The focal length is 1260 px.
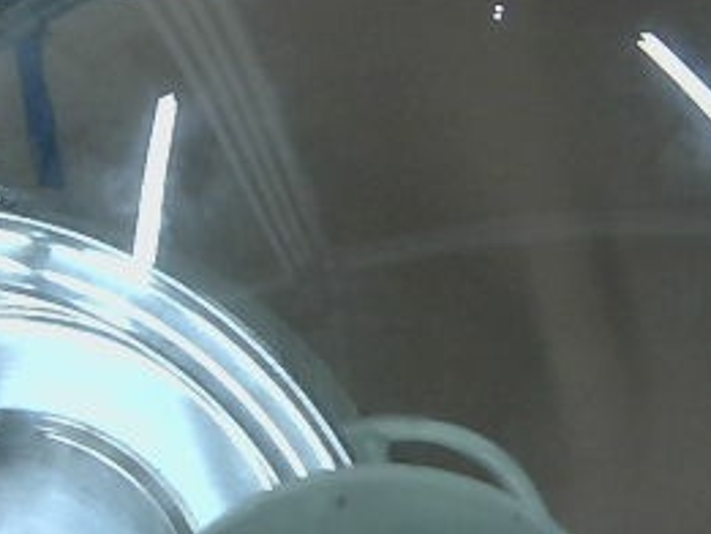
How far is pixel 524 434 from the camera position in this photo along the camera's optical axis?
1.367 feet

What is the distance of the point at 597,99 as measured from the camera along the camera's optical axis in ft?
1.38

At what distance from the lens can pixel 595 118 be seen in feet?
1.39

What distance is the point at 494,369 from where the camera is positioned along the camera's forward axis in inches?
16.47

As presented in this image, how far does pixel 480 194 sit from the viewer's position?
0.42 meters

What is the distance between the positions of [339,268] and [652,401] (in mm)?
111

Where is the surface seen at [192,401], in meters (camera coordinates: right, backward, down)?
(-0.034, -0.260, 0.028)

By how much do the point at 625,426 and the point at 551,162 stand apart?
90mm

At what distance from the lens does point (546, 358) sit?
0.42 meters

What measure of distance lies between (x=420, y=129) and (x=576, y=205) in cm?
5.7

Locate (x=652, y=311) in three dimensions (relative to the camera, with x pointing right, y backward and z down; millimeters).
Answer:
(97, -420, 15)

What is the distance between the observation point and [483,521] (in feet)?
0.52

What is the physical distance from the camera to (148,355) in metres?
0.25

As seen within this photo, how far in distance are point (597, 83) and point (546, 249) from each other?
2.26 inches

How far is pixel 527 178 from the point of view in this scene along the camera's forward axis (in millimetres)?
422

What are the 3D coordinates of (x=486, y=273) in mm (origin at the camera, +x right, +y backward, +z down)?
(43, -420, 2)
